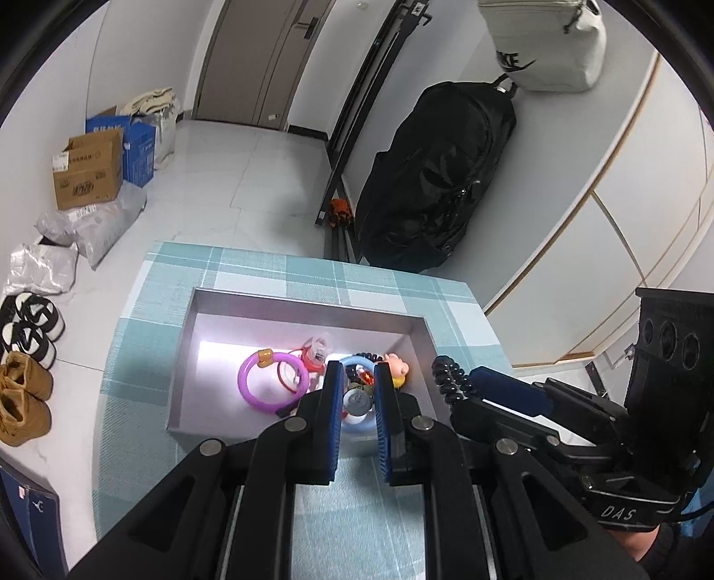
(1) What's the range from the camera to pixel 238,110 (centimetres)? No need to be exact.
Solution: Around 171 cm
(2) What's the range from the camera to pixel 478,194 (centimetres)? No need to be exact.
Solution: Around 44 cm
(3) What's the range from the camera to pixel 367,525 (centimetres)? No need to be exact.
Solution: Around 15 cm
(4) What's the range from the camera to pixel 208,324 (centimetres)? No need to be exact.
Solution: Around 18 cm
